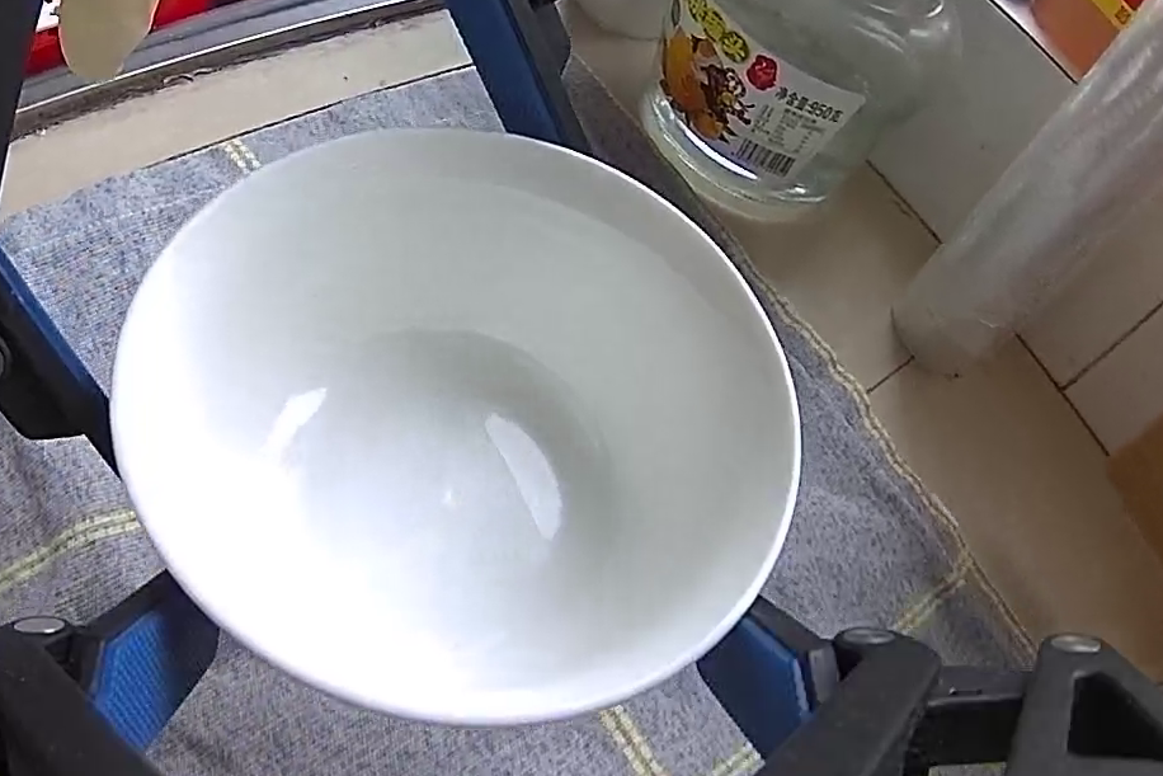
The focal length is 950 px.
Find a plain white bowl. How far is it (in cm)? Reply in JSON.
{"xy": [460, 428], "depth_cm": 16.9}
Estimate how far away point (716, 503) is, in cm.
13.9
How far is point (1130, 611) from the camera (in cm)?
31.1
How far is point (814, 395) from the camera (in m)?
0.323
